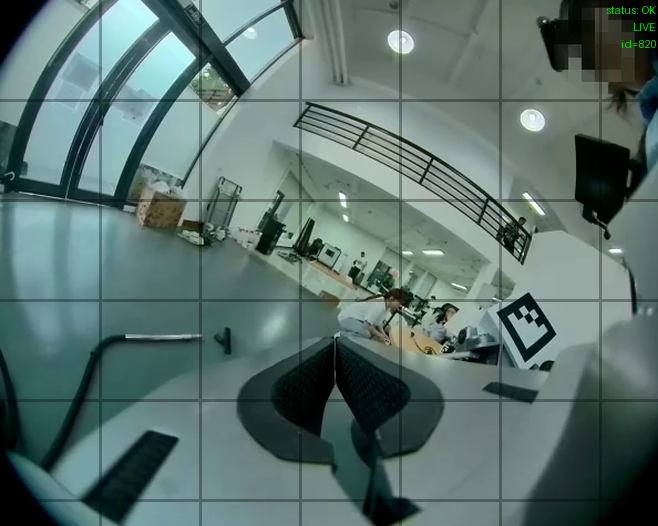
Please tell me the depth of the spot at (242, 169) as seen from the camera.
2.83m
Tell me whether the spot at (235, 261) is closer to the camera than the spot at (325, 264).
yes
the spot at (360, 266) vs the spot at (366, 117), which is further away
the spot at (360, 266)
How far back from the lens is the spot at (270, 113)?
2.46m
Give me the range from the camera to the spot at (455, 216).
2.55m
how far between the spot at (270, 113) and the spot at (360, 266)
6.06m
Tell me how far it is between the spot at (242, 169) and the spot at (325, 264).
2.62m
